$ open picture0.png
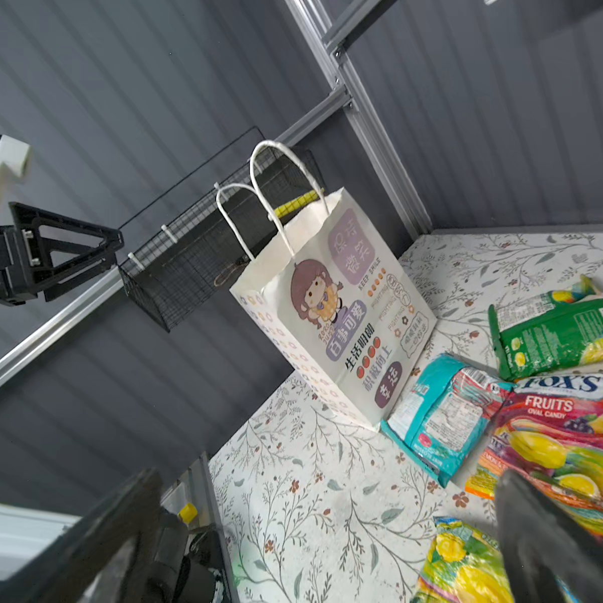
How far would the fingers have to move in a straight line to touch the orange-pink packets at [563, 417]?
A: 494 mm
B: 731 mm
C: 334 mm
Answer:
C
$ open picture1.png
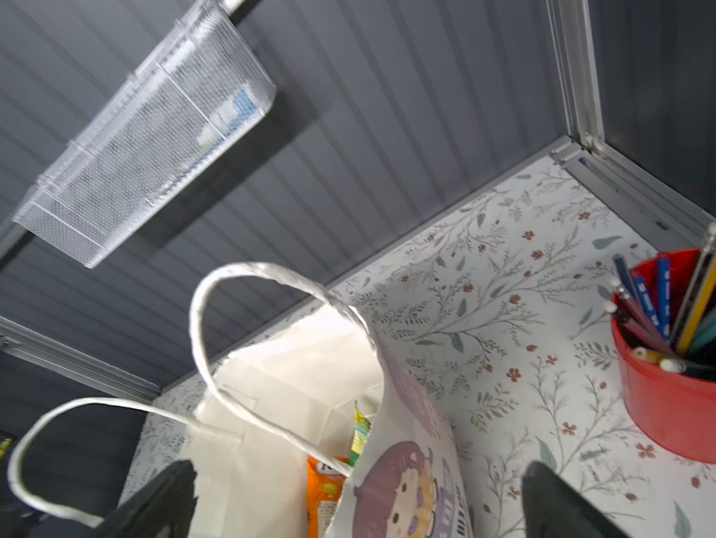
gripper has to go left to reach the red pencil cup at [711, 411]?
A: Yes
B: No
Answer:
B
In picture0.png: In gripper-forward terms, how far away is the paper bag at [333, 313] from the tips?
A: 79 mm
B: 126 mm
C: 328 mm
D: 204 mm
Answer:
C
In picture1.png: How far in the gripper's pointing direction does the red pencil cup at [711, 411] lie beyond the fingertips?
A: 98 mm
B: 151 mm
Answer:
A
